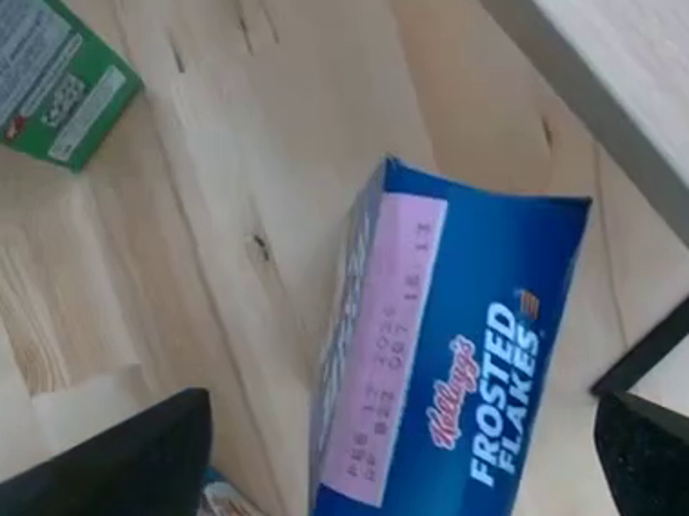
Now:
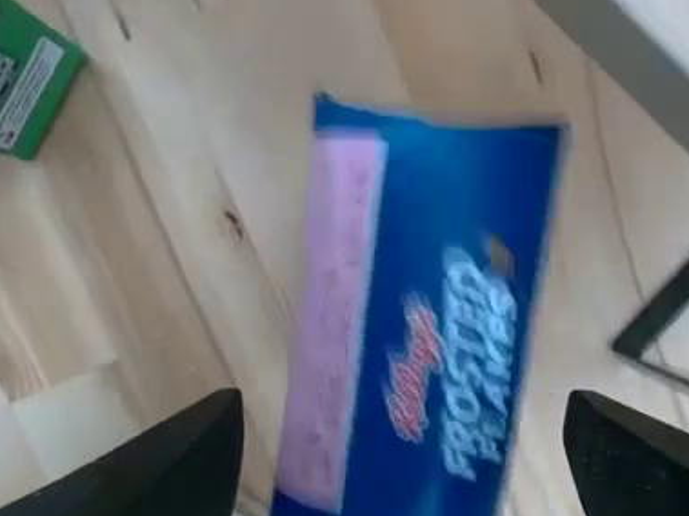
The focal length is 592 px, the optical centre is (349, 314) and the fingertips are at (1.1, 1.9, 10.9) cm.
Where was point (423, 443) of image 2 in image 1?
[454, 450]
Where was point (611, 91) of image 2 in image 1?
[613, 171]
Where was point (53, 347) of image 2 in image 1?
[79, 347]
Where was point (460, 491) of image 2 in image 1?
[479, 495]
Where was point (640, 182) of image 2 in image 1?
[633, 244]
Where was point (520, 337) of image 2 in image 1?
[539, 368]
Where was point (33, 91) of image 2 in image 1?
[94, 112]
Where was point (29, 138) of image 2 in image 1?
[82, 152]
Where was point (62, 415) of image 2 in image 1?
[79, 412]
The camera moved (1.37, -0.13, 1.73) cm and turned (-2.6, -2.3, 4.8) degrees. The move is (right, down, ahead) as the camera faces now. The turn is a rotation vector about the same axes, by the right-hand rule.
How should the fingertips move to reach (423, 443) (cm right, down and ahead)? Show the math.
In image 1: (454, 450)
Lens distortion: small
Without the rotation = (454, 450) rotated by (2.6, 2.3, -4.8) degrees = (488, 413)
Shift in x = 488 − 423 = 65 px
Pixels from centre = 488 − 349 = 139 px
Depth = (focal length × move right − pixels from centre × move ahead) / shift = (592 × 1.37 − 139 × 1.73) / 65 = (811.04 − 240.47) / 65 = 570.57 / 65 = 8.8 cm
Right of the camera = (x − centre x) × depth / focal length = (423 − 349) × 8.8 / 592 = 1.1 cm
Down from the camera = (y − centre y) × depth / focal length = (443 − 314) × 8.8 / 592 = 1.9 cm
Offset = (right, down, depth) − fingertips = (1.1, 1.9, 8.8) − (1.1, 1.9, 10.9) = (0.0, 0.0, -2.1) cm
Between the fingers? yes
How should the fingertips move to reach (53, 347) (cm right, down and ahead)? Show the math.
In image 1: (79, 347)
Lens distortion: small
Without the rotation = (79, 347) rotated by (2.6, 2.3, -4.8) degrees = (110, 341)
Shift in x = 110 − 53 = 57 px
Pixels from centre = 110 − 349 = -239 px
Depth = (focal length × move right − pixels from centre × move ahead) / shift = (592 × 1.37 − (-239) × 1.73) / 57 = (811.04 − (-413.47)) / 57 = 1224.51 / 57 = 21.5 cm
Right of the camera = (x − centre x) × depth / focal length = (53 − 349) × 21.5 / 592 = -10.8 cm
Down from the camera = (y − centre y) × depth / focal length = (347 − 314) × 21.5 / 592 = 1.2 cm
Offset = (right, down, depth) − fingertips = (-10.8, 1.2, 21.5) − (1.1, 1.9, 10.9) = (-11.9, -0.7, 10.6) cm
Between the fingers? no
